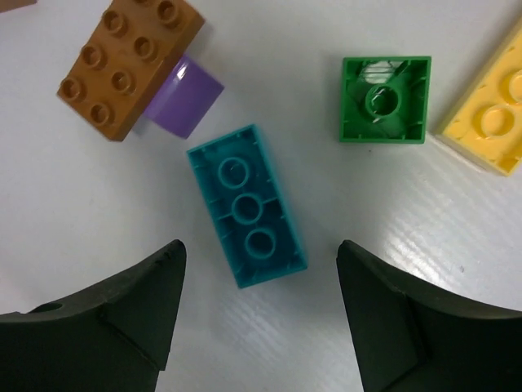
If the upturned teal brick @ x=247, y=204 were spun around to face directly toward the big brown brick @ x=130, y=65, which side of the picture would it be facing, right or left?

Left

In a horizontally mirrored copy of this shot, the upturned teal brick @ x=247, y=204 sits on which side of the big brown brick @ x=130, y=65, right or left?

Left

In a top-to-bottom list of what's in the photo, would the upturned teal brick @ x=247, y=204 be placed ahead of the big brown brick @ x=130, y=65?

No

